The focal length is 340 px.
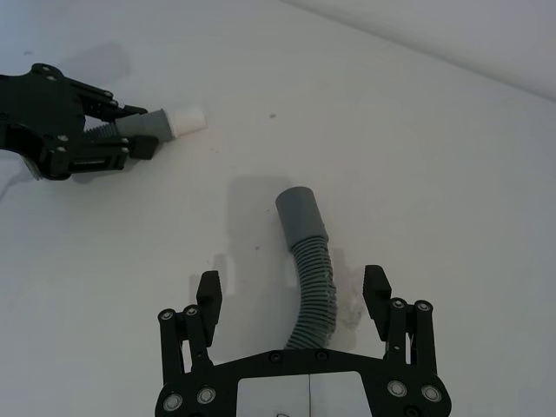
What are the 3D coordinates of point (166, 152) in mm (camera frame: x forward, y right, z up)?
(274, -91, 45)

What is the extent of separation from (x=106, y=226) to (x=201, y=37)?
205 millimetres

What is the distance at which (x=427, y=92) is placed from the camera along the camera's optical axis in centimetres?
30.9

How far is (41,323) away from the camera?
0.219 m

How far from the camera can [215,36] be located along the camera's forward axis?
0.333 metres

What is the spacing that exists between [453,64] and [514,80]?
0.063 meters

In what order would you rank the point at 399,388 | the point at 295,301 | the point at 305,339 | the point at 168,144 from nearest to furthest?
the point at 399,388, the point at 305,339, the point at 295,301, the point at 168,144

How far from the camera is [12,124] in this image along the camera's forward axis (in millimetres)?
195

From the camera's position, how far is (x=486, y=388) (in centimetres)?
20.8

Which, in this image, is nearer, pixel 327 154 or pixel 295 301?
pixel 295 301

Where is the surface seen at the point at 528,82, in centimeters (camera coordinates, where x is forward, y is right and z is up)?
(32.8, 24.1, 12.2)

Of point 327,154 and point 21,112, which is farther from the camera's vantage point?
point 327,154

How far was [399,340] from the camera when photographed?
130mm

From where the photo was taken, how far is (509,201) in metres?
0.264

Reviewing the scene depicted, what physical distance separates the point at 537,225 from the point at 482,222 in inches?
1.64

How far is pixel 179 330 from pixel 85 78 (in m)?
0.270

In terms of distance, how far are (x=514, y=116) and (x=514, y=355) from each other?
204 millimetres

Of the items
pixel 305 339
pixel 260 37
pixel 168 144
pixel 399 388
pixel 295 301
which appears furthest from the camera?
pixel 260 37

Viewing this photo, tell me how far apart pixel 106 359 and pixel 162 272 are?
2.42 inches

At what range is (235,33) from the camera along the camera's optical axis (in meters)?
0.335

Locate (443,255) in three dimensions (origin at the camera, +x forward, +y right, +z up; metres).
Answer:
(0.245, 0.118, -0.034)

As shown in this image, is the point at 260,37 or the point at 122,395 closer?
the point at 122,395

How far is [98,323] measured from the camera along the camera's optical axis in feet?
0.718
